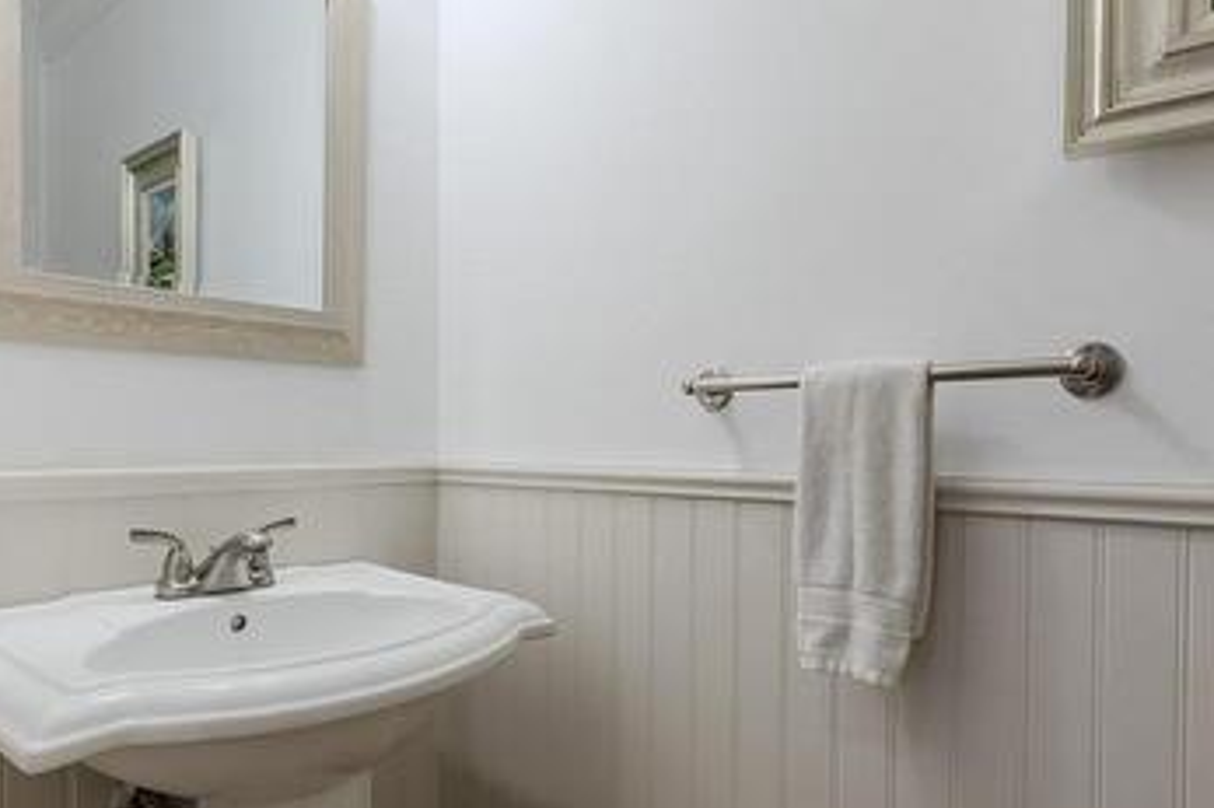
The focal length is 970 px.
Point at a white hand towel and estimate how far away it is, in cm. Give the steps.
Pixel: (865, 515)
Endpoints: (858, 676), (869, 362)
Size in the image = sqrt((869 - 858)^2 + (676 - 362)^2) = 314 px
Physical size: about 35.1 cm
Depth = focal length * physical size / size in the image = 970 * 35.1 / 314 = 108.4 cm
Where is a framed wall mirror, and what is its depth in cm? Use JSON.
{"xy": [141, 120], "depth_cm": 126.1}
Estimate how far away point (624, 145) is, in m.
1.399
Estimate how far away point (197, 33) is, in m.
1.321
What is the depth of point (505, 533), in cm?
153.5
